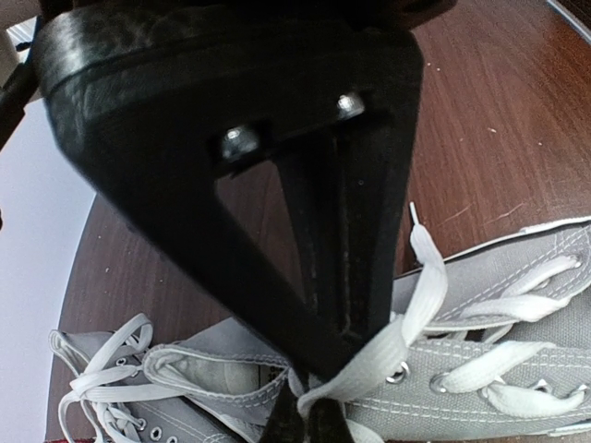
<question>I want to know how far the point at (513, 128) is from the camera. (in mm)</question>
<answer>155 millimeters.</answer>
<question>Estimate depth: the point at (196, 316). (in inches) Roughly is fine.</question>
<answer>About 9 inches from the camera.</answer>
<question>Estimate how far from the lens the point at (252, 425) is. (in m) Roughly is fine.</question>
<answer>I'd estimate 0.14 meters.</answer>
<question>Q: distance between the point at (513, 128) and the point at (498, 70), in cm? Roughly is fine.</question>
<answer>Best guess: 6 centimeters.</answer>
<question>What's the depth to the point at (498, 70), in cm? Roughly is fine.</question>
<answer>Looks like 18 centimeters.</answer>
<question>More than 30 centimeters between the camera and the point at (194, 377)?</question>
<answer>no</answer>
